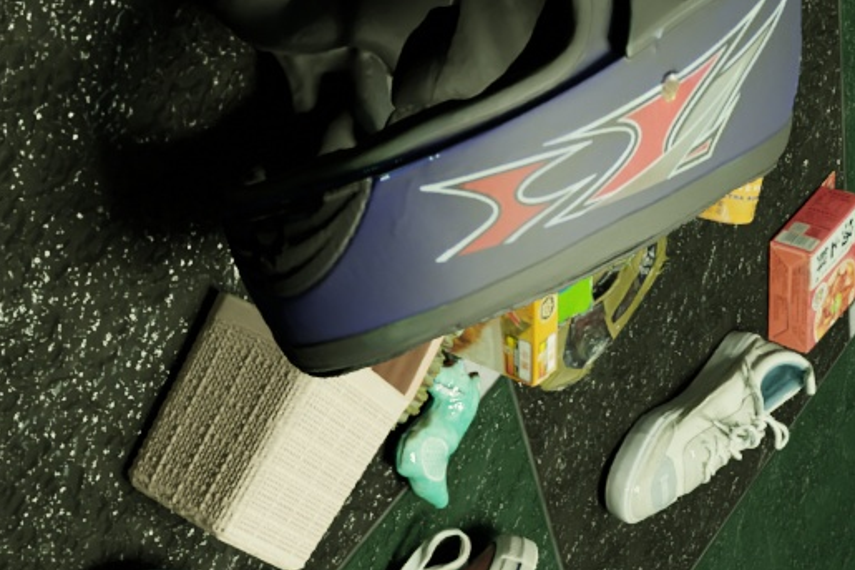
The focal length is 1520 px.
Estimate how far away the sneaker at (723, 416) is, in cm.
127.7
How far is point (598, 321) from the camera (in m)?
1.063
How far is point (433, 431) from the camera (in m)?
0.960
